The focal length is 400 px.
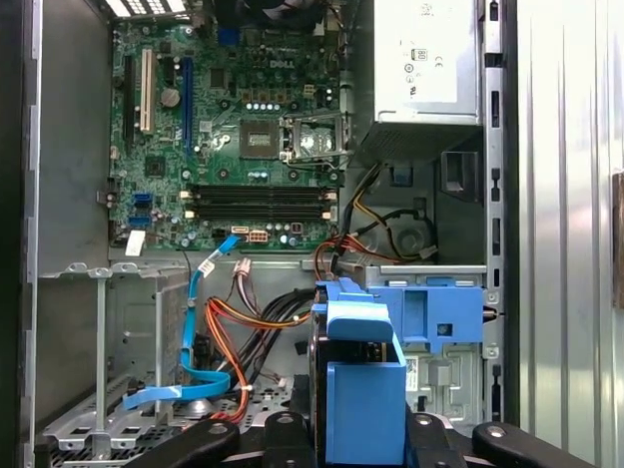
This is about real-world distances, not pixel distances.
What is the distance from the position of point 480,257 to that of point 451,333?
0.061 metres

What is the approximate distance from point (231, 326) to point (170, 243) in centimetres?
11.3

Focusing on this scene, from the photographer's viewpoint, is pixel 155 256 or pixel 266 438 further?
pixel 155 256

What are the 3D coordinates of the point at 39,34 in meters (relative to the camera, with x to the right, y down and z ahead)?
(-0.186, -0.136, 0.271)

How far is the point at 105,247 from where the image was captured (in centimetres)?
41.6

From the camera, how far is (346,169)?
0.442 metres

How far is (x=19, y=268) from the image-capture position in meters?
0.259

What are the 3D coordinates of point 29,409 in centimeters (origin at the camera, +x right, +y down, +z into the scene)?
(-18.9, 11.8, 26.0)

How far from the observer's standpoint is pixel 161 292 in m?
0.290

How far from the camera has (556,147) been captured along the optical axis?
1.525 ft

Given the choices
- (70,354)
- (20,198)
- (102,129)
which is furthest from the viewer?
(102,129)

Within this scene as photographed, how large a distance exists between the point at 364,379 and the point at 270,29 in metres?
0.378

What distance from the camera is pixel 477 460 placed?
10.1cm

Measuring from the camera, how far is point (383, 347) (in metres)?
0.114

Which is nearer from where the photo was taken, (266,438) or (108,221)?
(266,438)

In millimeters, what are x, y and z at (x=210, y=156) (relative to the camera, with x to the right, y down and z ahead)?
(-109, -84, 426)

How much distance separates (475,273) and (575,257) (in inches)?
10.29

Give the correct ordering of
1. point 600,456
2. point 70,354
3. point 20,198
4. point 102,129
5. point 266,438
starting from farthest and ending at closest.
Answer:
point 600,456 → point 102,129 → point 70,354 → point 20,198 → point 266,438

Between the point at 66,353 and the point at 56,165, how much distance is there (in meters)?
0.160

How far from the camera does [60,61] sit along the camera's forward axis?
0.338m

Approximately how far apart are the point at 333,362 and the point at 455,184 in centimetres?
22.2

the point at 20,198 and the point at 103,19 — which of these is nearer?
the point at 20,198

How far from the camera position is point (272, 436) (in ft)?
0.331
